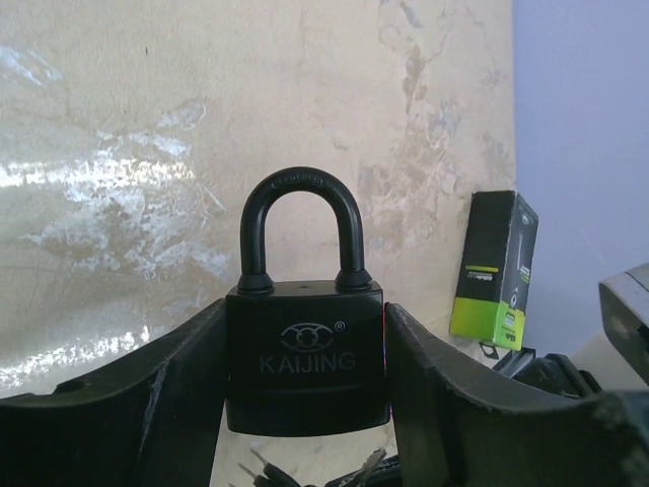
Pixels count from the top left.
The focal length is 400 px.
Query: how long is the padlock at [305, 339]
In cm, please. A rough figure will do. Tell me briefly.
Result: Roughly 9 centimeters.
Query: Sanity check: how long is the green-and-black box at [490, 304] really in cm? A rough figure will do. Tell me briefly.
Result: It's 18 centimeters long.
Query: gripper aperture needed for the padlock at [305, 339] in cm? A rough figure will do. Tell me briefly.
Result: About 5 centimeters, judging by the image.
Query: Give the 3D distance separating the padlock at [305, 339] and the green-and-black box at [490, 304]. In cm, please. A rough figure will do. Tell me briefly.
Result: About 38 centimeters.
